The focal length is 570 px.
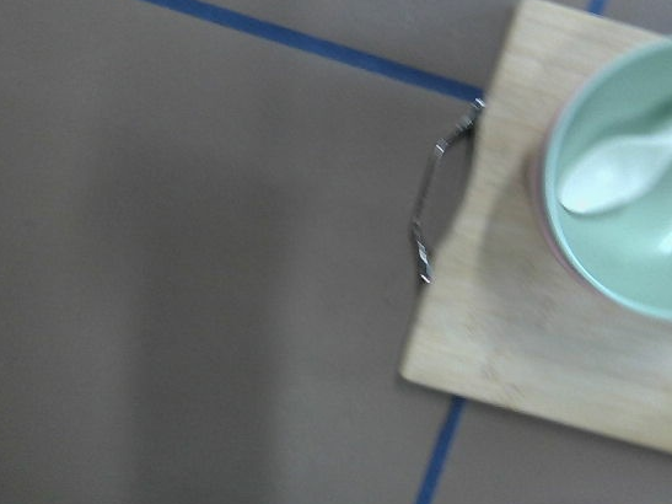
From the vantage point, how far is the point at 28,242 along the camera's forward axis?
0.35 metres

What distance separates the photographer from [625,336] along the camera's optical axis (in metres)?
0.34

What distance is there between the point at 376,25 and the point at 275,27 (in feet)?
0.20

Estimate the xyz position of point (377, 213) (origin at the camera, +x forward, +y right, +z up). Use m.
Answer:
(0.343, 0.025, 0.023)

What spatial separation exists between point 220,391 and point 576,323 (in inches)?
8.66

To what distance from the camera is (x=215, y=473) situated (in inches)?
14.05

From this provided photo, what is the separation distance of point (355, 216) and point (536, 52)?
141 mm

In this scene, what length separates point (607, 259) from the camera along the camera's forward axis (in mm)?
299

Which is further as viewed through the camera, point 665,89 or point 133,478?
point 133,478

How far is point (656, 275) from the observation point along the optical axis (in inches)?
11.55

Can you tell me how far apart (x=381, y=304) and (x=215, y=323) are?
0.335 feet

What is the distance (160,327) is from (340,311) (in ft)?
0.36

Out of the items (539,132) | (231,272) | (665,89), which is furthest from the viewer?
(231,272)

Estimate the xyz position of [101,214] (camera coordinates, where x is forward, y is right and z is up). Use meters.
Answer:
(0.346, -0.141, 0.023)

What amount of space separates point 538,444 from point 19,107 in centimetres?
37.8

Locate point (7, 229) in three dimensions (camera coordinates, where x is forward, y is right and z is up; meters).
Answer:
(0.349, -0.199, 0.014)

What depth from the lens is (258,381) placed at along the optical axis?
0.35m

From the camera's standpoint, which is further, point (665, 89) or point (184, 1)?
point (184, 1)

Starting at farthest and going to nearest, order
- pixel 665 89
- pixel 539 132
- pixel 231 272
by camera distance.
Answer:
1. pixel 231 272
2. pixel 539 132
3. pixel 665 89

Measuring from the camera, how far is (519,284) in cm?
33.6

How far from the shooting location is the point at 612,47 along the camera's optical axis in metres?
0.32

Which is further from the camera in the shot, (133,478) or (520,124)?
(133,478)

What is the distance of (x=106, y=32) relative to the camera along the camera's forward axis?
1.110 feet
